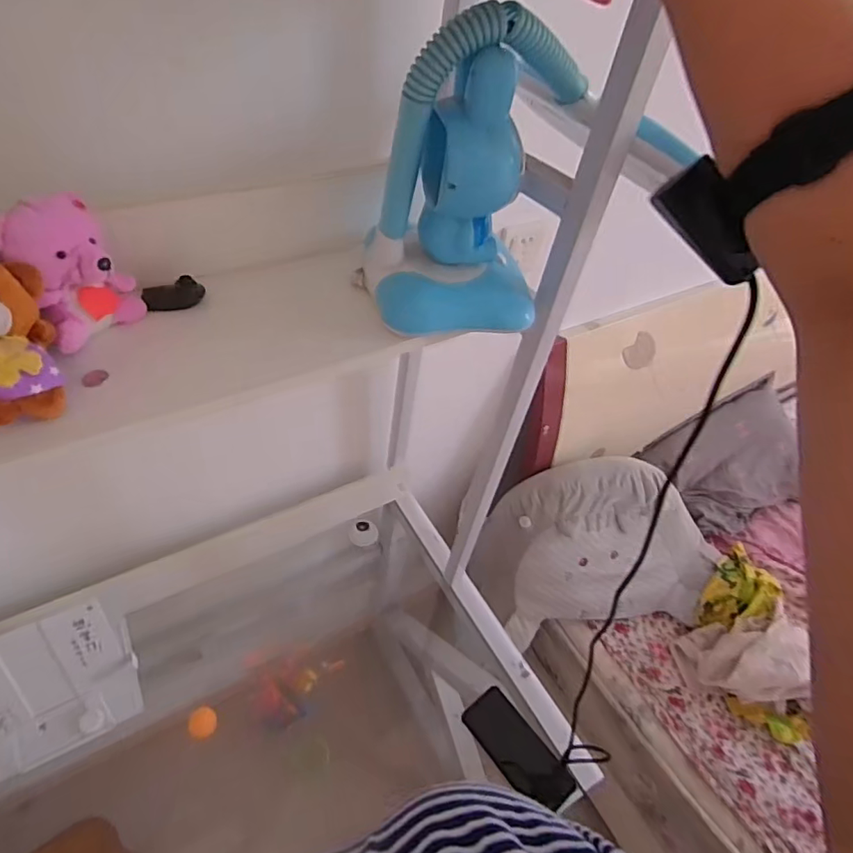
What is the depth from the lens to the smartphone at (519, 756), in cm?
75.1
